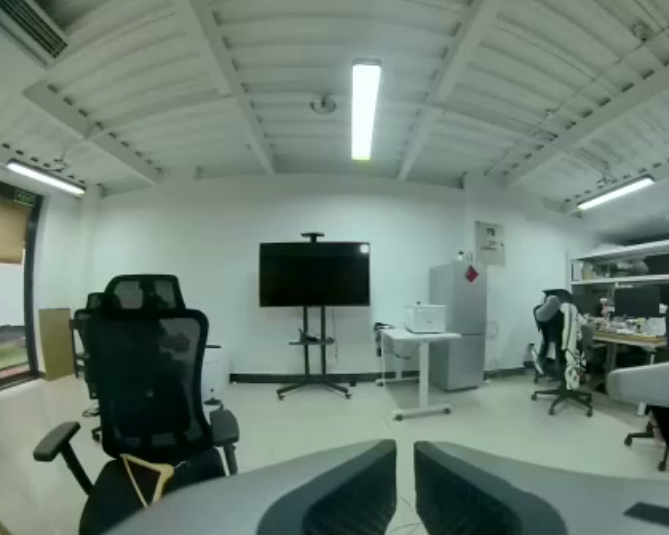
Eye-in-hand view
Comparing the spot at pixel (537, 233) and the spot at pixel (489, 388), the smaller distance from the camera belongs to the spot at pixel (489, 388).
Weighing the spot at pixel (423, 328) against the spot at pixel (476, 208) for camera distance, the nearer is the spot at pixel (423, 328).
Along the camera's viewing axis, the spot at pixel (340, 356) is 4.7 m out.
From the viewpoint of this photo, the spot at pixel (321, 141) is 4.5 m away.
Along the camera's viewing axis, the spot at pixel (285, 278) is 4.4 m out.
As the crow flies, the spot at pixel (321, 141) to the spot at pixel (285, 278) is 2.6 m.
